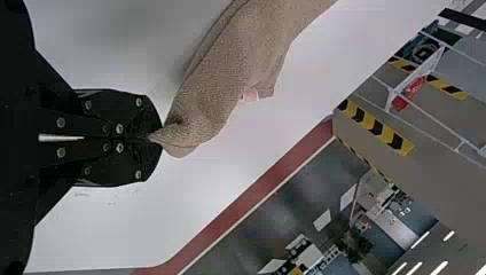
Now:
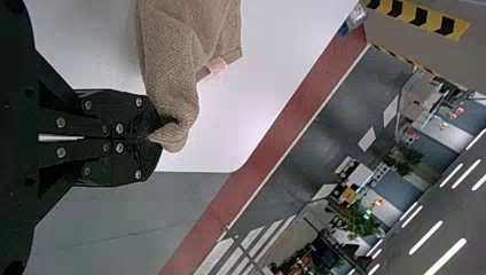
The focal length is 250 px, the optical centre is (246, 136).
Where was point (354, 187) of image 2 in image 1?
[302, 268]
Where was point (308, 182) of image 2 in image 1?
[257, 255]
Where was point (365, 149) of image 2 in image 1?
[319, 229]
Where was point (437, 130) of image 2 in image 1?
[387, 223]
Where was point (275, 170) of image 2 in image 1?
[225, 236]
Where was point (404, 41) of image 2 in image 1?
[363, 143]
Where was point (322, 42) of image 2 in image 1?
[272, 161]
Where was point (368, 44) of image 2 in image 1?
[334, 136]
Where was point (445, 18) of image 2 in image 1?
[395, 135]
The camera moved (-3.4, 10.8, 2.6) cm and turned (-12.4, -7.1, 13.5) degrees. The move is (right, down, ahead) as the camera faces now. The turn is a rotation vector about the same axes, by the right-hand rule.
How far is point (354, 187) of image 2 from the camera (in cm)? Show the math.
Same point in image 1: (302, 268)
Lens distortion: small
Without the rotation = (302, 268) rotated by (12.4, 7.1, -13.5) degrees = (352, 190)
Shift in y = 190 − 187 = 3 px, too small to triangulate
Depth ≈ 686.8 cm
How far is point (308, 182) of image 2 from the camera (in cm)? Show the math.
Same point in image 1: (257, 255)
Lens distortion: small
Without the rotation = (257, 255) rotated by (12.4, 7.1, -13.5) degrees = (306, 187)
Shift in y = 187 − 182 = 5 px, too small to triangulate
Depth ≈ 507.0 cm
